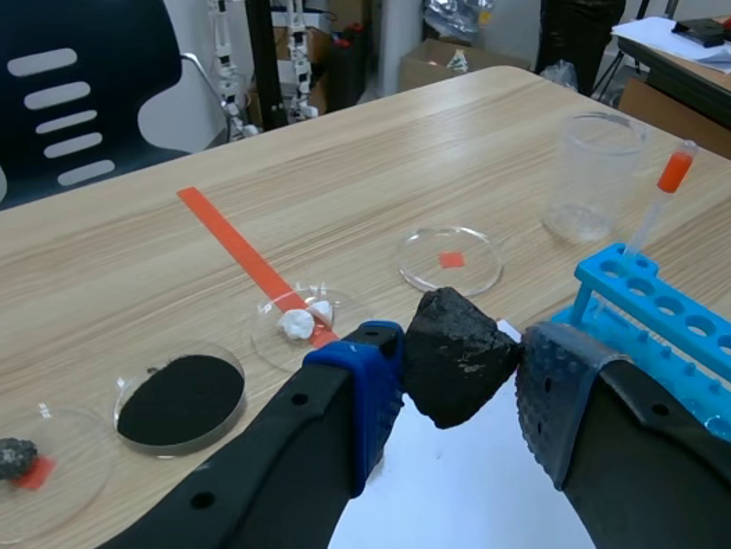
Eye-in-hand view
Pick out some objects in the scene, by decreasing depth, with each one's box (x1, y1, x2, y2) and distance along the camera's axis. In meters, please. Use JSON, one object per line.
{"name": "cardboard box", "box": [399, 39, 529, 92], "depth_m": 2.431}
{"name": "cardboard box", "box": [274, 26, 331, 64], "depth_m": 2.285}
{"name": "clear glass dish", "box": [397, 227, 503, 296], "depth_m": 0.480}
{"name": "orange tape strip", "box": [178, 188, 338, 347], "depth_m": 0.476}
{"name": "clear plastic cup", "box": [542, 111, 648, 242], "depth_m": 0.444}
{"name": "white rock", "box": [309, 300, 334, 327], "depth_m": 0.413}
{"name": "clear glass dish", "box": [252, 284, 371, 372], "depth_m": 0.406}
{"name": "white rock", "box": [277, 309, 315, 341], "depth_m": 0.400}
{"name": "clear glass dish", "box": [111, 342, 247, 459], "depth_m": 0.380}
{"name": "dish of black powder", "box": [117, 354, 245, 446], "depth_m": 0.359}

